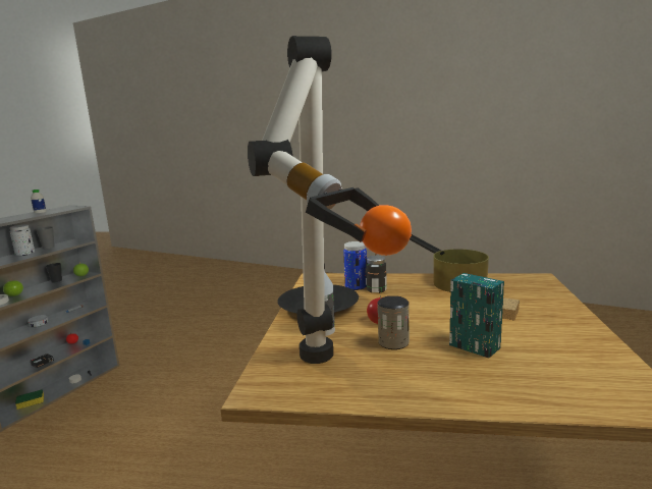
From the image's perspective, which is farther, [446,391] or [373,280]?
[373,280]

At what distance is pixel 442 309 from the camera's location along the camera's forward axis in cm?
128.3

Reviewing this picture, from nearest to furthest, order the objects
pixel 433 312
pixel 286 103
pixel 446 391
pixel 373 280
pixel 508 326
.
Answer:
pixel 286 103
pixel 446 391
pixel 508 326
pixel 433 312
pixel 373 280

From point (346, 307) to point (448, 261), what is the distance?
0.449 metres

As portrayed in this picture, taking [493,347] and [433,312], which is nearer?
[493,347]

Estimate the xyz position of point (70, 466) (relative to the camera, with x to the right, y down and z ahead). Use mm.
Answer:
(-1047, 909, 1862)

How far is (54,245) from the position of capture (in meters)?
2.401

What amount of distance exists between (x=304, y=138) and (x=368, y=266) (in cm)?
62.8

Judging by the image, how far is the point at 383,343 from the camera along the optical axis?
42.22 inches

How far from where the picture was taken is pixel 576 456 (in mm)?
1775

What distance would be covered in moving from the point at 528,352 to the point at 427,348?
0.728 ft

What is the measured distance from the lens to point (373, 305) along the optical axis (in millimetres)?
1186

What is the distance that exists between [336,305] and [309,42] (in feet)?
2.488

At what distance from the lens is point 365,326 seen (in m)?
1.198

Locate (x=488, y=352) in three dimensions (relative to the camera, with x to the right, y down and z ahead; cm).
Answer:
(36.0, 24.0, 100.6)

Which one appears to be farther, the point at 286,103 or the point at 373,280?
the point at 373,280

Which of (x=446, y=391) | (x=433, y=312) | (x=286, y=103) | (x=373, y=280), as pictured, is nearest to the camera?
(x=286, y=103)

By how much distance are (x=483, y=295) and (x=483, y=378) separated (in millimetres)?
173

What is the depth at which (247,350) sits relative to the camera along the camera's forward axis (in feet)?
9.040

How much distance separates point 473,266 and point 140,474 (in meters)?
1.513

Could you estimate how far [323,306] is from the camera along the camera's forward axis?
3.316 feet

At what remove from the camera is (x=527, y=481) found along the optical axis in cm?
166.8

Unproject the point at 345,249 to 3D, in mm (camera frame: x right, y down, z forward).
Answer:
(63, 15, 1443)
